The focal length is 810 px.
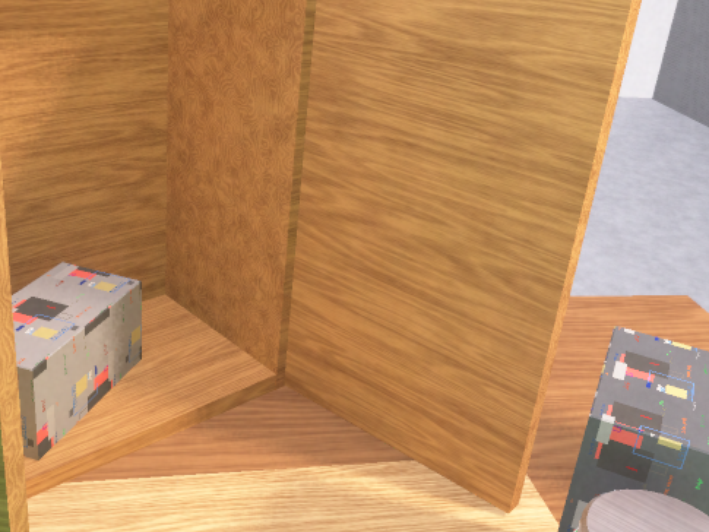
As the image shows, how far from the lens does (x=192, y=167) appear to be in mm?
635

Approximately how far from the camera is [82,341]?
1.720 ft

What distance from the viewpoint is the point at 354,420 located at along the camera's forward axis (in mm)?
593

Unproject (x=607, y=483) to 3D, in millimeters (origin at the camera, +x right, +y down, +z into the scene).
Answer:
(114, 98, 377)

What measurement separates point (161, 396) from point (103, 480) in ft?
0.260

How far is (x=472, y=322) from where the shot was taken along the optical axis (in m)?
0.503

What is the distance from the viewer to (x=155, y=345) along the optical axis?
2.094 ft

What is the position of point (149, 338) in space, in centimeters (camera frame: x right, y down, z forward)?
(-16.5, 5.8, 64.7)

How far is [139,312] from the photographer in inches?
23.49

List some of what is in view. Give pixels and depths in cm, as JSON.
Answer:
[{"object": "box", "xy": [657, 430], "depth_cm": 36.3}]

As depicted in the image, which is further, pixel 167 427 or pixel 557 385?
pixel 557 385

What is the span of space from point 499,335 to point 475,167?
103 millimetres

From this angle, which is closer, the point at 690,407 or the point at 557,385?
the point at 690,407

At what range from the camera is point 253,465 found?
1.795ft

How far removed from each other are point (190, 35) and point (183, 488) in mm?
324

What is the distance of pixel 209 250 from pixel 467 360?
0.785 feet

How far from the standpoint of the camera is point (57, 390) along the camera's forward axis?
0.508 m
